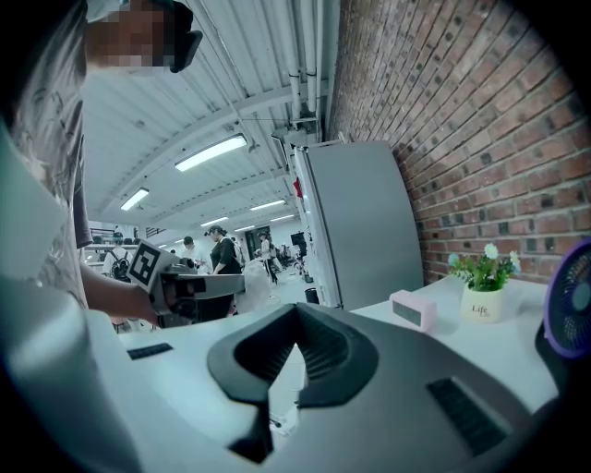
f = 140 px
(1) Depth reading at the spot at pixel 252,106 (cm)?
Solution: 126 centimetres
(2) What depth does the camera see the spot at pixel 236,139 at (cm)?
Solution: 152 centimetres
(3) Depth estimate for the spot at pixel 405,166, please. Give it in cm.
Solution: 63 centimetres
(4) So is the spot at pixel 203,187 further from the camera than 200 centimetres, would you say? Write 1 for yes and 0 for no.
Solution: 1
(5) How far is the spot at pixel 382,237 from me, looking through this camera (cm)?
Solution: 61 centimetres
